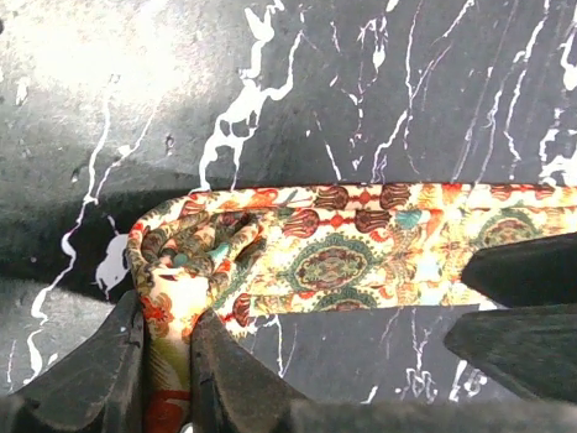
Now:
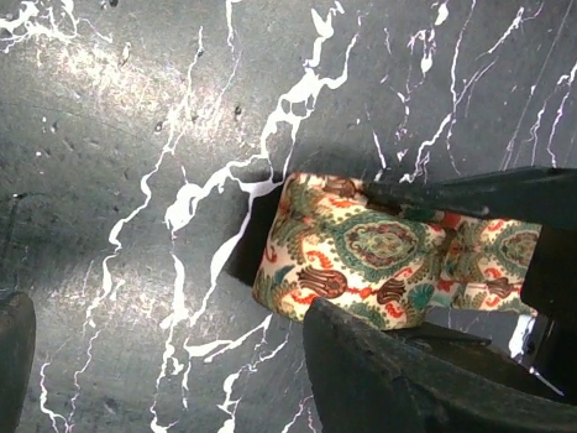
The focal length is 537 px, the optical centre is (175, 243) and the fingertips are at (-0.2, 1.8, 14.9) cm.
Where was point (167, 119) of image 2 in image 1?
[84, 164]
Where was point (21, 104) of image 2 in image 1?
out of view
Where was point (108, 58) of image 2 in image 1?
out of view
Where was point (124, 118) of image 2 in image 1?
[30, 171]
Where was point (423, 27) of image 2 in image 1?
[373, 16]
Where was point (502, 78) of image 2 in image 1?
[458, 63]
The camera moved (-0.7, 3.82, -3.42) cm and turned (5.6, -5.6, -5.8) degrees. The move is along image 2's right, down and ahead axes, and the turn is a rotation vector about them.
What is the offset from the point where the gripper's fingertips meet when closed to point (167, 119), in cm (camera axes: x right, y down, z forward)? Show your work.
Match in image 1: (84, 164)
Lens distortion: small
Corrected for the turn = (84, 164) rotated by (-5.6, 5.6, 5.8) degrees = (143, 212)
Shift in y = 212 - 119 = 93 px
Pixels from centre = 212 - 243 = -31 px
Depth = (focal length * move down - pixels from centre * move ahead) / shift = (537 * 3.82 - (-31) * (-3.42)) / 93 = (2051.34 - 106.02) / 93 = 1945.32 / 93 = 20.9 cm
Right of the camera = (x - centre x) * depth / focal length = (167 - 175) * 20.9 / 537 = -0.3 cm
Down from the camera = (y - centre y) * depth / focal length = (119 - 243) * 20.9 / 537 = -4.8 cm
From the fingertips = (right, down, depth) - fingertips = (-0.3, -4.8, 20.9) - (-0.2, 1.8, 14.9) = (-0.1, -6.6, 6.0) cm
Would the fingertips close on that exact spot? no
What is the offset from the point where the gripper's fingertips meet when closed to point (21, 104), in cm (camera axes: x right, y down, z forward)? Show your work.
Match in image 1: out of view, so can't triangulate
Estimated depth: about 19.1 cm
Right of the camera = (x - centre x) * depth / focal length = (21 - 175) * 19.1 / 537 = -5.5 cm
Down from the camera = (y - centre y) * depth / focal length = (104 - 243) * 19.1 / 537 = -4.9 cm
From the fingertips = (right, down, depth) - fingertips = (-5.5, -4.9, 19.1) - (-0.2, 1.8, 14.9) = (-5.3, -6.7, 4.2) cm
Would the fingertips close on that exact spot? no
